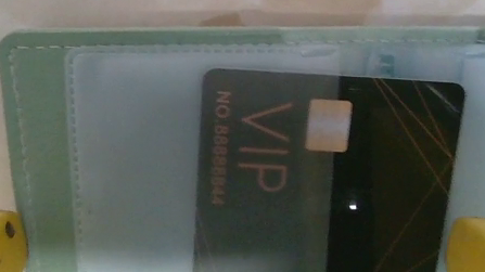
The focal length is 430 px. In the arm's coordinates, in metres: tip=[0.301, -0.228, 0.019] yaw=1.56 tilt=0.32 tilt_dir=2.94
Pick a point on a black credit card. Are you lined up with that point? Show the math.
Black credit card: at (326, 196)
Spot straight below the gripper: (234, 233)
Error right in the image ≈ 0.020 m
Error up in the image ≈ 0.009 m
Image right, in the arm's axes = (cos(yaw), sin(yaw)) = (cos(1.56), sin(1.56)) = (0.011, 1.000)
Image up, in the arm's axes = (-sin(yaw), cos(yaw)) = (-1.000, 0.011)
Move = error right · image right + error up · image up = 0.020 · (0.011, 1.000) + 0.009 · (-1.000, 0.011) = (-0.009, 0.020) m
Target = tip + move = (0.301, -0.228) + (-0.009, 0.020) = (0.292, -0.208) m
Length of the move = √((-0.009)² + 0.020²) = 0.022 m
Lined up (within 0.02 m)? 0.022 ≥ 0.02, so no
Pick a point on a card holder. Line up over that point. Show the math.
Card holder: at (34, 143)
Spot straight below the gripper: (234, 233)
Error right in the image ≈ -0.045 m
Error up in the image ≈ 0.020 m
Image right, in the arm's axes = (cos(yaw), sin(yaw)) = (cos(1.56), sin(1.56)) = (0.011, 1.000)
Image up, in the arm's axes = (-sin(yaw), cos(yaw)) = (-1.000, 0.011)
Move = error right · image right + error up · image up = -0.045 · (0.011, 1.000) + 0.020 · (-1.000, 0.011) = (-0.020, -0.045) m
Target = tip + move = (0.301, -0.228) + (-0.020, -0.045) = (0.281, -0.273) m
Length of the move = √((-0.020)² + (-0.045)²) = 0.049 m
Lined up already (within 0.02 m)? 0.049 ≥ 0.02, so no
